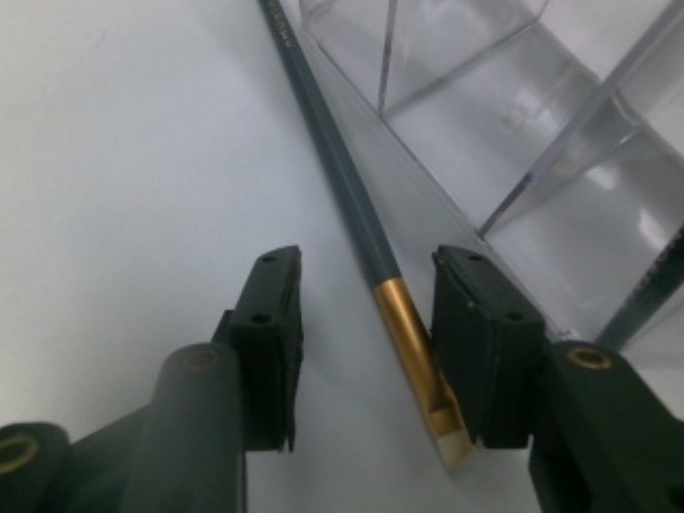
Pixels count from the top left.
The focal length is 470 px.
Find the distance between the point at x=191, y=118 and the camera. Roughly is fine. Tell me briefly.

Roughly 13 cm from the viewpoint.

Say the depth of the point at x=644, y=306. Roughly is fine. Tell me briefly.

It's roughly 9 cm from the lens.

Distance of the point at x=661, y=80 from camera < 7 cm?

no

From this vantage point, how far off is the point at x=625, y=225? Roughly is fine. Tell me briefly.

About 12 cm from the camera.

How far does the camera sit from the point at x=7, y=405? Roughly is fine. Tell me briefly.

I'd estimate 11 cm.

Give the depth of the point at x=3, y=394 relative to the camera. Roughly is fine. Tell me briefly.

Looks like 11 cm.

